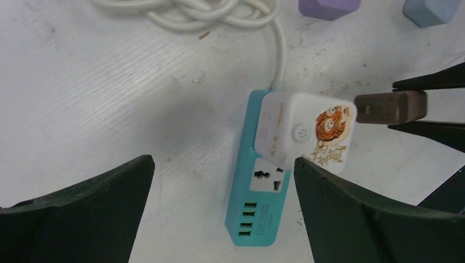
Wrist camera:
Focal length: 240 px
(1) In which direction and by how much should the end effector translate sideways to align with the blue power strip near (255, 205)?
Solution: Just about 2.9cm right.
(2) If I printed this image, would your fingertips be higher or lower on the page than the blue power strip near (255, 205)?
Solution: In the image, the fingertips appear higher than the blue power strip near (255, 205).
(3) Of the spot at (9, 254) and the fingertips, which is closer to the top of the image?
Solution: The fingertips are closer to the top edge than the spot at (9, 254).
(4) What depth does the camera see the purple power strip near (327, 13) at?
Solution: 23.1cm.
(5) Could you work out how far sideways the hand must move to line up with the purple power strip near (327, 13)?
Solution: From here, 9.7cm right.
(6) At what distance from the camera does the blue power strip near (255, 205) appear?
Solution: 23.5cm from the camera.
